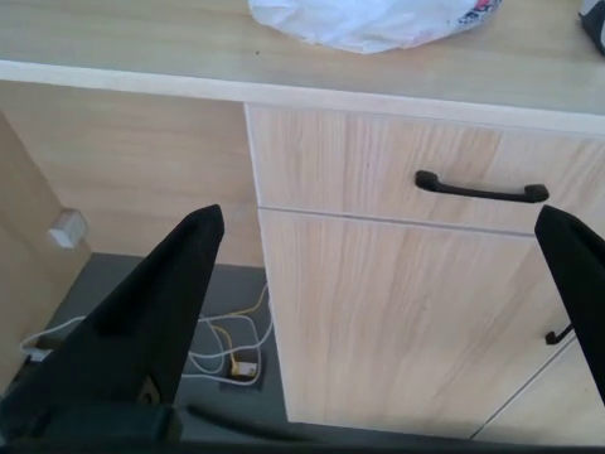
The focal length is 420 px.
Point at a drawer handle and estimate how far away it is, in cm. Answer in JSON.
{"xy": [426, 180], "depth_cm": 38.7}
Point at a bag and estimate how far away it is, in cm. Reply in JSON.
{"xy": [357, 25], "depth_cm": 34.1}
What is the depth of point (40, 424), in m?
0.063
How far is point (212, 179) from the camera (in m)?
1.061
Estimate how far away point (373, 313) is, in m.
0.570
